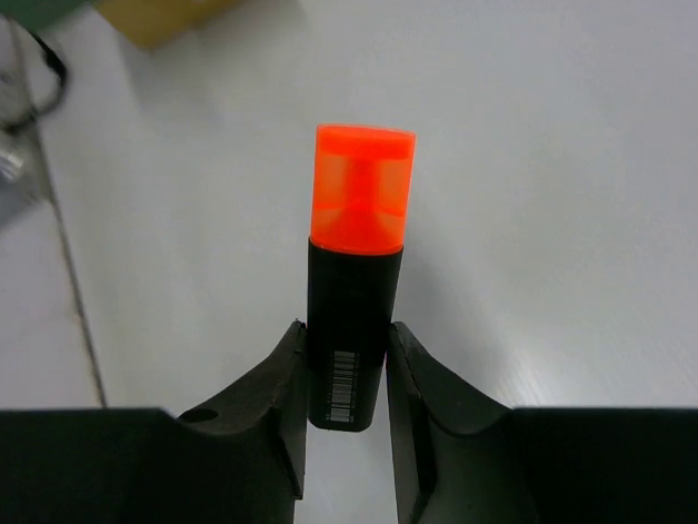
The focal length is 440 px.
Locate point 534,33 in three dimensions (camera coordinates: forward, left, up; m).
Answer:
(0.361, -0.154, 0.190)

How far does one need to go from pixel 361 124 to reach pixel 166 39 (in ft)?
0.843

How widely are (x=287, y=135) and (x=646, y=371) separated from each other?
0.340m

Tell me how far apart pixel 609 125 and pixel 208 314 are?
359 millimetres

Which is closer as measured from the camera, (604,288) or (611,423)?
(611,423)

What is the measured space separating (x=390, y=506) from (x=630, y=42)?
1.304ft

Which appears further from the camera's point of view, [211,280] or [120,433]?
[211,280]

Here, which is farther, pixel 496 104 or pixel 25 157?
pixel 25 157

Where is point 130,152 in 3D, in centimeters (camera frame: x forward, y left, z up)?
(45.3, 22.4, 11.2)

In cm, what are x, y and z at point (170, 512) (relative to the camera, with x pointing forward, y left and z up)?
(3.9, 1.6, -2.2)

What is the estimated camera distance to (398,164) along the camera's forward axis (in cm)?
11.5

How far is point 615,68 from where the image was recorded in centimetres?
33.6

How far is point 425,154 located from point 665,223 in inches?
7.18

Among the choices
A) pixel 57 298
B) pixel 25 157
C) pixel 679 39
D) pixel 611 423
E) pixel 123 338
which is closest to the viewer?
pixel 611 423

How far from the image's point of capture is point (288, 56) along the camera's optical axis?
426 mm

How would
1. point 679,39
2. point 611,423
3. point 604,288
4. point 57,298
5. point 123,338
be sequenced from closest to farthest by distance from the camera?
point 611,423, point 604,288, point 679,39, point 123,338, point 57,298

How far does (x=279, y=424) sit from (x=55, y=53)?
0.614 m

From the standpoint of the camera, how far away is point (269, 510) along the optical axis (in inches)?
2.63

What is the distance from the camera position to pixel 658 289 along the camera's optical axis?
0.962 ft

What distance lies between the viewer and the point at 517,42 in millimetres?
363

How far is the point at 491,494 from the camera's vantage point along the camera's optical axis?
4.5cm

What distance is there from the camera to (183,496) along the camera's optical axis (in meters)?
0.042

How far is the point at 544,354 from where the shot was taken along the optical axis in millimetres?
304
